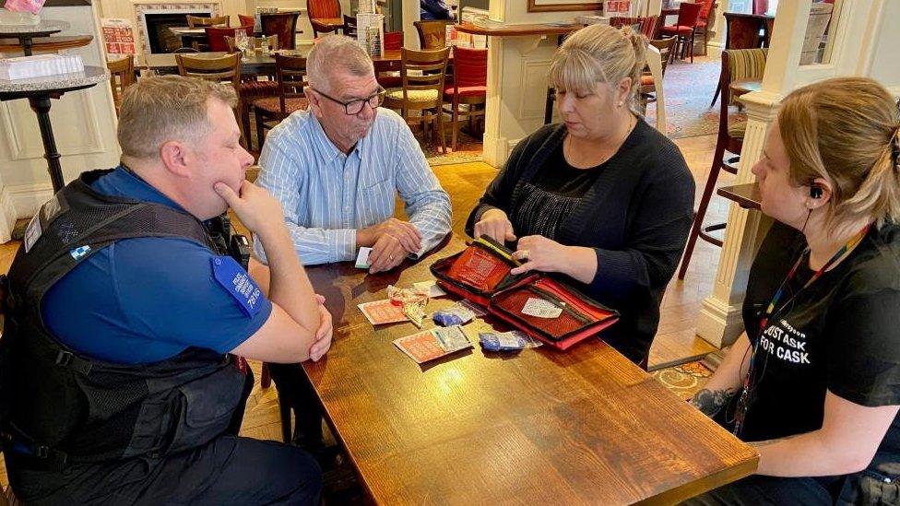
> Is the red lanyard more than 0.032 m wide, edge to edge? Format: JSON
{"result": false}
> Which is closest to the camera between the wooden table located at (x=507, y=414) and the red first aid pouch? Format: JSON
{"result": "wooden table"}
